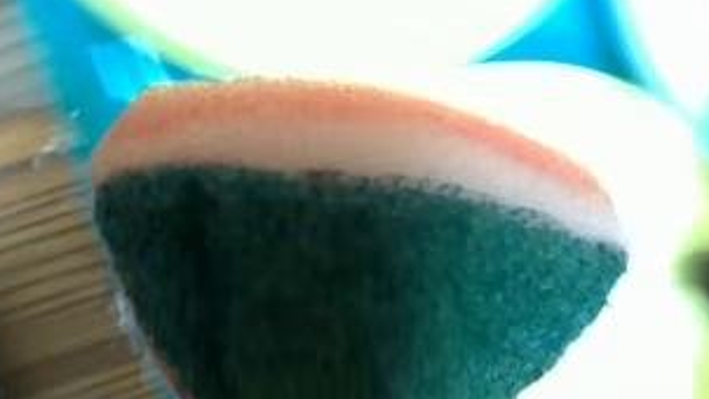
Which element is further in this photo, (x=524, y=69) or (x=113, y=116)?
(x=524, y=69)

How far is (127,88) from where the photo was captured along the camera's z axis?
232 millimetres

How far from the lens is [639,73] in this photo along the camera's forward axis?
0.892 ft

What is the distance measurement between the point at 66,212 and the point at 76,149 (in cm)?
2.0

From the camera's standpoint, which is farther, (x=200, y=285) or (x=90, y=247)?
(x=90, y=247)

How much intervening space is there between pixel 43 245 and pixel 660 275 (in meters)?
0.210

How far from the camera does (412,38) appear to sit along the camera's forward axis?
246mm

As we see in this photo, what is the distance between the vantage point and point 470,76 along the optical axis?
0.254 metres

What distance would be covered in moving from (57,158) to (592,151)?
0.176 meters

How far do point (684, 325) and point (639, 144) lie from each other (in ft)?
0.225

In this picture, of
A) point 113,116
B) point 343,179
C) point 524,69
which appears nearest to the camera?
point 343,179

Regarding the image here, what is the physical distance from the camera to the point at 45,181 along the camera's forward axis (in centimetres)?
23.1

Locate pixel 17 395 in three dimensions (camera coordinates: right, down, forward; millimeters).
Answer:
(-106, 62, 232)

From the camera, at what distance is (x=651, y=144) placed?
0.269 m

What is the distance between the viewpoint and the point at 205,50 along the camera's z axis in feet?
0.764

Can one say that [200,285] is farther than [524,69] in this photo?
No

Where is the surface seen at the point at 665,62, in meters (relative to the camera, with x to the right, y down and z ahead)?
(0.106, -0.047, 0.267)

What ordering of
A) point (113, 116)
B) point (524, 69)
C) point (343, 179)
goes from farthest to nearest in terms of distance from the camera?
point (524, 69), point (113, 116), point (343, 179)

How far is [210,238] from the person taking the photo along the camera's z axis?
0.085 metres

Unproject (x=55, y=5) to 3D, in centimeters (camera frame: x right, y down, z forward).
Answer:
(-9.0, -5.8, 22.7)

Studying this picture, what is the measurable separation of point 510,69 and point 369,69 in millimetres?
49

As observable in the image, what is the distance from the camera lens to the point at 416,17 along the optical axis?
24.6 centimetres
